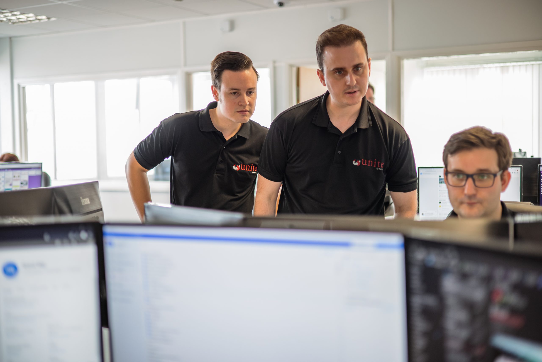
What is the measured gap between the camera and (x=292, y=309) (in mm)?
793

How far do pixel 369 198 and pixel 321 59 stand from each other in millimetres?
581

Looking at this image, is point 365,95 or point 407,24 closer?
point 365,95

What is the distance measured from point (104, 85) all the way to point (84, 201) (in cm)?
498

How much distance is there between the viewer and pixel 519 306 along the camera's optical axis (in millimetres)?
570

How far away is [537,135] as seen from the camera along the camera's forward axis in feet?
21.2

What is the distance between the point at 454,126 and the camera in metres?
6.77

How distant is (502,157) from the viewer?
142 centimetres

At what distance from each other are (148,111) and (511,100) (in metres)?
5.04

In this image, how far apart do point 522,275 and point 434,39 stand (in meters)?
4.26

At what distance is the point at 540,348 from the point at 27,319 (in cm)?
87

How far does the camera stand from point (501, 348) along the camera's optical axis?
1.96ft

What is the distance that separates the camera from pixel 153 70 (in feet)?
18.3

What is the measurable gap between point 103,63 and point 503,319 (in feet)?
19.9

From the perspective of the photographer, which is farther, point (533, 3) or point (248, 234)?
point (533, 3)

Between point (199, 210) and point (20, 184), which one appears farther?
point (20, 184)

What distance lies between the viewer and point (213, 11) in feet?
16.5

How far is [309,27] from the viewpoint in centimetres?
480

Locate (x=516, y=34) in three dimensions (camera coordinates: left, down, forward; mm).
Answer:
(-2197, -1315, 4141)

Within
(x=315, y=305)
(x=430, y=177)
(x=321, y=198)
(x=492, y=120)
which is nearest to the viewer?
(x=315, y=305)

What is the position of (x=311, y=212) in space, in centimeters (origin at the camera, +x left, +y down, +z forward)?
(-16, 13, 187)

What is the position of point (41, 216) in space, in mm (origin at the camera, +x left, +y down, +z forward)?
(673, 104, 1356)

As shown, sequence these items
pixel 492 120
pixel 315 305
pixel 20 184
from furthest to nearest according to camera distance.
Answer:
pixel 492 120 → pixel 20 184 → pixel 315 305
